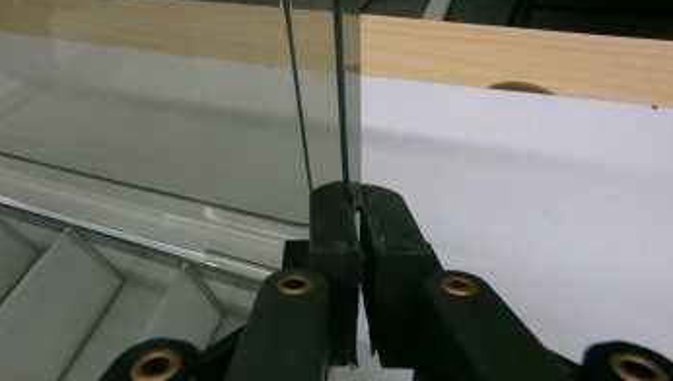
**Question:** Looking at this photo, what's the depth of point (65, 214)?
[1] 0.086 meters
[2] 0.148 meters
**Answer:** [2] 0.148 meters

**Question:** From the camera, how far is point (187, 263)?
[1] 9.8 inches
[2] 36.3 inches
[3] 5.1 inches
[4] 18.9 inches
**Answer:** [3] 5.1 inches

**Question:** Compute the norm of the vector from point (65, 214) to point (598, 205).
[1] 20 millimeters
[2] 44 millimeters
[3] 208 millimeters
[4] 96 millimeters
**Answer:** [3] 208 millimeters

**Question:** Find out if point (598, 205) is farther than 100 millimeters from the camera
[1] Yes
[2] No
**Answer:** [1] Yes

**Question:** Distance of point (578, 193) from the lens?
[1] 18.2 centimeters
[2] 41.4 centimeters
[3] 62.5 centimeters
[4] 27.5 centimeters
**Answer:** [1] 18.2 centimeters

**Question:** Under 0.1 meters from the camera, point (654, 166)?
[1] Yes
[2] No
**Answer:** [2] No

